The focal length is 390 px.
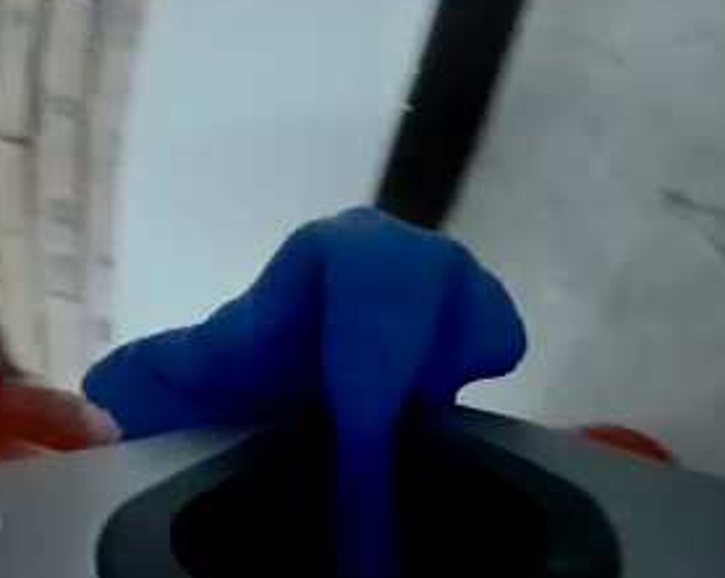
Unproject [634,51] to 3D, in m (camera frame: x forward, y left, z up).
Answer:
(0.188, -0.173, 0.142)

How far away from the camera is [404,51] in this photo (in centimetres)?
31.0

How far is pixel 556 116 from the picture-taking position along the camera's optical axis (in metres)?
0.26

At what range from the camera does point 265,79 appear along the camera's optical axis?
1.057ft

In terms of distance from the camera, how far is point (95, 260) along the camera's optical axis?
1.415 ft

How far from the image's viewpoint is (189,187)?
14.94 inches

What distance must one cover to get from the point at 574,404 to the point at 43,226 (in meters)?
0.55

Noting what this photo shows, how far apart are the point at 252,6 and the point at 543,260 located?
0.33 m

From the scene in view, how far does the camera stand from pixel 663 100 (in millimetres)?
173

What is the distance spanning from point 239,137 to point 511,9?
287mm

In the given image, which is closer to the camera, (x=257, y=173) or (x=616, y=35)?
(x=616, y=35)

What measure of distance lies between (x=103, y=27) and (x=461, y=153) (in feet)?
1.25

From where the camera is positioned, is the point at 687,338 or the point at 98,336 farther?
the point at 98,336

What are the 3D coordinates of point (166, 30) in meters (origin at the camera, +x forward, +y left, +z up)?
(0.298, 0.189, 0.235)

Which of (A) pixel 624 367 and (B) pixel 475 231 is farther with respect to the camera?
(B) pixel 475 231

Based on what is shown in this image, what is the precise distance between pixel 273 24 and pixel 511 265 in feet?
0.96

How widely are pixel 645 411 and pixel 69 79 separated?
1.765 ft

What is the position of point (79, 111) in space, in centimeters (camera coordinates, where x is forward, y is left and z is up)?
(33.1, 29.6, 17.1)

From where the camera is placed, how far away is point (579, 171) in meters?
0.24

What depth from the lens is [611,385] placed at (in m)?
0.21

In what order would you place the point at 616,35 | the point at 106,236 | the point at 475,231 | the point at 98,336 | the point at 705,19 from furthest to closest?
the point at 98,336, the point at 106,236, the point at 475,231, the point at 616,35, the point at 705,19

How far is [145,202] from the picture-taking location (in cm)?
39.2

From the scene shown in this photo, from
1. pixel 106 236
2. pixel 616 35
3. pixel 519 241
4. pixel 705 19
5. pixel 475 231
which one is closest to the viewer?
pixel 705 19
